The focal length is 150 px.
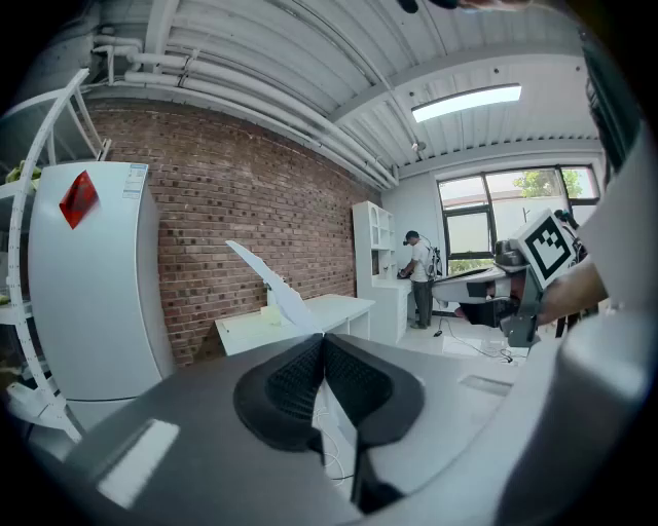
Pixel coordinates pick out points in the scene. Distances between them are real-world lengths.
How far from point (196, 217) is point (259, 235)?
506 millimetres

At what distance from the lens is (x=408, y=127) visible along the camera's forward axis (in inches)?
64.39

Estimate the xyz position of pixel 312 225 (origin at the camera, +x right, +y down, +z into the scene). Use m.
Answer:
(-0.170, -0.393, 1.670)

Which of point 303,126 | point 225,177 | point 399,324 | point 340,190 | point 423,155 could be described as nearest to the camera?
point 225,177

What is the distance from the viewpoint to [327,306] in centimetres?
132.4

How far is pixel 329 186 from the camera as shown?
6.263 feet

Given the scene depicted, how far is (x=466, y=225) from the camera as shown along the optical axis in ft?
7.672

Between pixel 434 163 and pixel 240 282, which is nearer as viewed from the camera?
pixel 240 282

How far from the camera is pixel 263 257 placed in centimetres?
126.2

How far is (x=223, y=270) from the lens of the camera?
3.347 feet

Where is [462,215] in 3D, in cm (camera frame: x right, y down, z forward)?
(258.0, -88.4, 236.4)

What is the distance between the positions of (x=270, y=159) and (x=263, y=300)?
4.344 feet

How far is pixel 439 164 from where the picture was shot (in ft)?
7.292

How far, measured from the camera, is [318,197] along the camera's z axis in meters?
1.752

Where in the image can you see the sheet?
(272, 279)

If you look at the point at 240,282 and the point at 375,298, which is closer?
the point at 240,282

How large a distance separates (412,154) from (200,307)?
3.634 m

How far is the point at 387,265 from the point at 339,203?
4.066 feet
